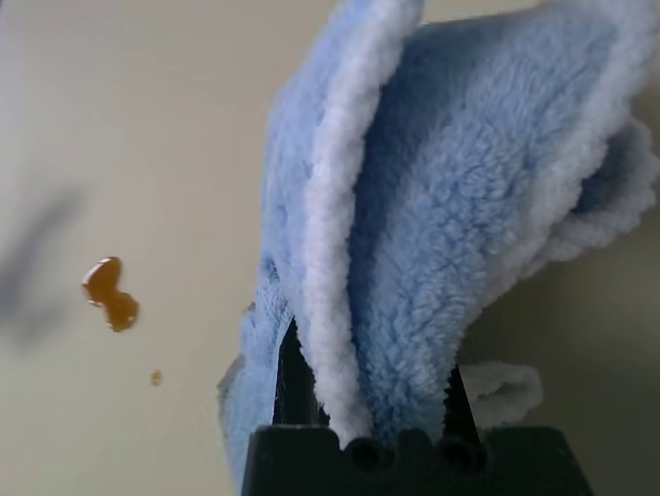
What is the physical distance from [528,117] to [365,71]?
3.2 centimetres

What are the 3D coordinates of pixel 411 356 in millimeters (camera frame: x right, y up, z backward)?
(16, -21, -83)

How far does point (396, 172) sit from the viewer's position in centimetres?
8.5

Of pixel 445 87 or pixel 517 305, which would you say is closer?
pixel 445 87

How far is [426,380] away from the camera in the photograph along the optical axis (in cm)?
8.3

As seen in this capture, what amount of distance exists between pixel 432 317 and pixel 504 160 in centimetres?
3.3

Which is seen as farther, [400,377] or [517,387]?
[517,387]

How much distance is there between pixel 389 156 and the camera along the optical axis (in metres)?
0.085

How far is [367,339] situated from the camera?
0.084 m

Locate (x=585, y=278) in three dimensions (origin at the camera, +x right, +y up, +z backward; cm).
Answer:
(7.6, -0.9, -12.5)

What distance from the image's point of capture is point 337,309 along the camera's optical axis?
8.2 centimetres

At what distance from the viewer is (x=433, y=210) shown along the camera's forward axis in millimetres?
82

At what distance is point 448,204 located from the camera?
0.081 metres

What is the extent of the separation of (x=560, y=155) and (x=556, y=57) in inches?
0.70

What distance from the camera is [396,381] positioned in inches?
3.27

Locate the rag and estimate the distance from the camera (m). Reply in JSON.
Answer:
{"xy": [445, 223], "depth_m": 0.081}
